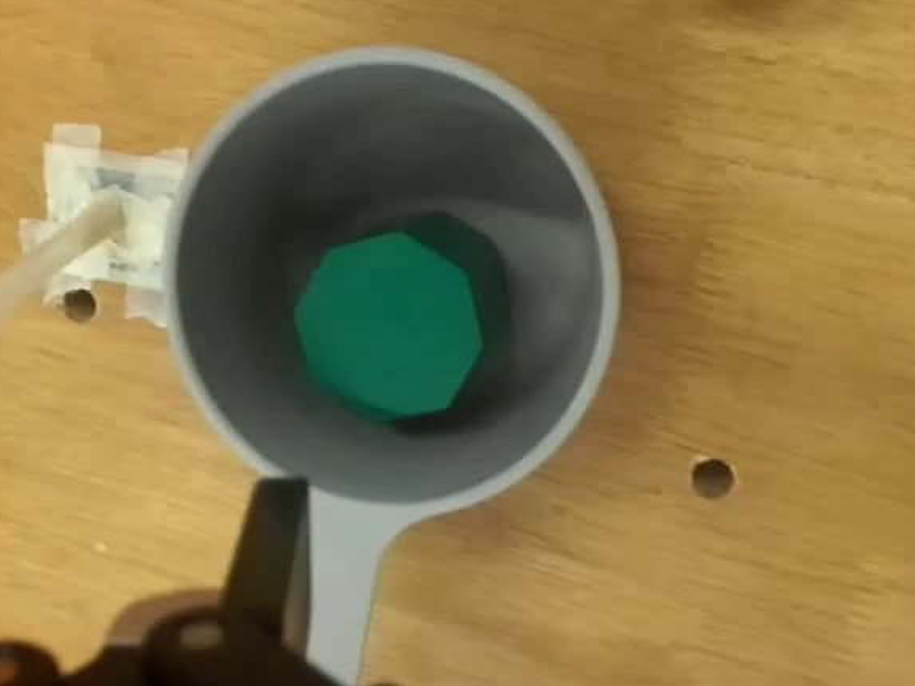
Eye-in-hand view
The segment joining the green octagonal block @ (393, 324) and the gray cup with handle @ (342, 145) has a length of 4.2 centimeters.
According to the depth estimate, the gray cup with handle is 24.3 centimeters from the camera.
